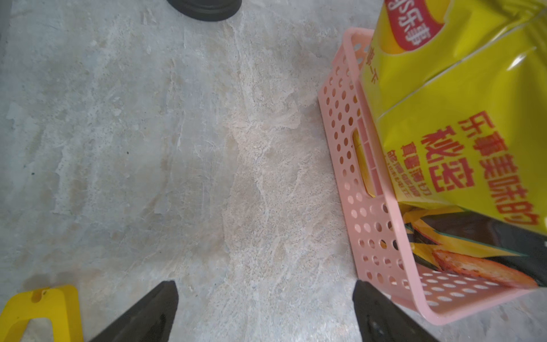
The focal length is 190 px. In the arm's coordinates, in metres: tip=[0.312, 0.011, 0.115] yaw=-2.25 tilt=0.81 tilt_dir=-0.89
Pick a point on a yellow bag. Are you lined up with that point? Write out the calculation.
Yellow bag: pixel (454, 80)
Spot straight below the gripper: (242, 265)
Gap right in the image ≈ 0.100 m
Gap up in the image ≈ 0.101 m
Image right, in the arm's axes = (cos(yaw), sin(yaw)) = (cos(-2.25), sin(-2.25)) = (-0.628, -0.778)
Image up, in the arm's axes = (-sin(yaw), cos(yaw)) = (0.778, -0.628)
Move = gap right × image right + gap up × image up = 0.100 × (-0.628, -0.778) + 0.101 × (0.778, -0.628) = (0.016, -0.141) m
Target = tip + move = (0.312, 0.011) + (0.016, -0.141) = (0.328, -0.130) m
Length of the move = √(0.016² + (-0.141)²) = 0.142 m
Lined up (within 0.02 m)? 0.142 ≥ 0.02, so no
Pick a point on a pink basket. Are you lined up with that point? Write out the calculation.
Pink basket: pixel (445, 296)
Spot straight below the gripper: (242, 265)
Gap right in the image ≈ 0.168 m
Gap up in the image ≈ -0.020 m
Image right, in the arm's axes = (cos(yaw), sin(yaw)) = (cos(-2.25), sin(-2.25)) = (-0.628, -0.778)
Image up, in the arm's axes = (-sin(yaw), cos(yaw)) = (0.778, -0.628)
Move = gap right × image right + gap up × image up = 0.168 × (-0.628, -0.778) + (-0.020) × (0.778, -0.628) = (-0.121, -0.118) m
Target = tip + move = (0.312, 0.011) + (-0.121, -0.118) = (0.191, -0.107) m
Length of the move = √((-0.121)² + (-0.118)²) = 0.169 m
Lined up (within 0.02 m)? 0.169 ≥ 0.02, so no
